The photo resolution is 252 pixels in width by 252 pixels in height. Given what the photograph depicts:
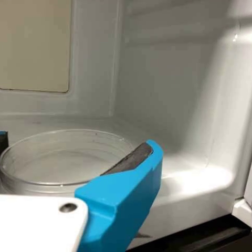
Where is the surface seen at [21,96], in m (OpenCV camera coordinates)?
(-0.145, -0.042, 0.343)

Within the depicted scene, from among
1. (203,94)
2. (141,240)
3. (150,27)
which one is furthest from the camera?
(150,27)

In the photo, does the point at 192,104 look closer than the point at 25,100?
Yes

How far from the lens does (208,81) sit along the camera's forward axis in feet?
0.76

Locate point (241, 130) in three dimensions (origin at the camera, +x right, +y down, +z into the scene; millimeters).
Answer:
(101, 4, 202)

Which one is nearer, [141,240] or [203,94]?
[141,240]

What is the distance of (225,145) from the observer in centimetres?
21.7

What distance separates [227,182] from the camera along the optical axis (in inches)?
8.03

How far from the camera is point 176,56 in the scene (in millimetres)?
274

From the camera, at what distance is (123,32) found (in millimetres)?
366

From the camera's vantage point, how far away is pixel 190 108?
25.6 centimetres

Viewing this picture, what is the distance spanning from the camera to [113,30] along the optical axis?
365mm

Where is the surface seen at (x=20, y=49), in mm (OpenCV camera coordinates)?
(-139, -101, 323)

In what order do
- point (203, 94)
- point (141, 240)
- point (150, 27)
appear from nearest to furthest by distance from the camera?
point (141, 240) → point (203, 94) → point (150, 27)

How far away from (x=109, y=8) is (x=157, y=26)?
93 millimetres

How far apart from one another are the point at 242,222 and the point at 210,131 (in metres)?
0.09

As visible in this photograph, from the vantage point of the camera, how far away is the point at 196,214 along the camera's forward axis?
193 millimetres

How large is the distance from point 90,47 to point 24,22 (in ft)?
0.30

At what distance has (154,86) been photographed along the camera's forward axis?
1.026 feet

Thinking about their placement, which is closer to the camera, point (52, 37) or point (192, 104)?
point (192, 104)

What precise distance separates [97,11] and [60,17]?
0.177ft

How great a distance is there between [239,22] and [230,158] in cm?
12.0

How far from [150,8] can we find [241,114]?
196mm
